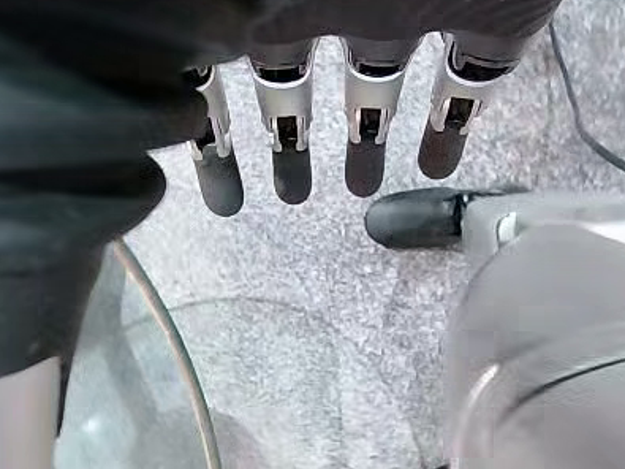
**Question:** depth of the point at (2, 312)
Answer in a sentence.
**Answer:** The camera sees the point at (2, 312) at a depth of 0.054m.

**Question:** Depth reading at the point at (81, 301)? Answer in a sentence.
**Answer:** Measured from the camera, the point at (81, 301) is 0.065m away.

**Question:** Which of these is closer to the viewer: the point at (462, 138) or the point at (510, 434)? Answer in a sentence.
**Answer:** Of the point at (462, 138) and the point at (510, 434), the camera is closer to the point at (510, 434).

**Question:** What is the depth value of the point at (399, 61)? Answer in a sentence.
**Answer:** The camera sees the point at (399, 61) at a depth of 0.118m.

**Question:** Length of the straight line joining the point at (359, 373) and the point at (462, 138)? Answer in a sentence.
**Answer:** The Euclidean distance from the point at (359, 373) to the point at (462, 138) measures 0.540m.

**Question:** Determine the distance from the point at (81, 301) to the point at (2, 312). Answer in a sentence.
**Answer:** The 3D distance between the point at (81, 301) and the point at (2, 312) comes to 0.011m.

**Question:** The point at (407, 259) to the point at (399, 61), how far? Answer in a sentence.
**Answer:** Taking depth into account, the point at (407, 259) and the point at (399, 61) are 0.529m apart.

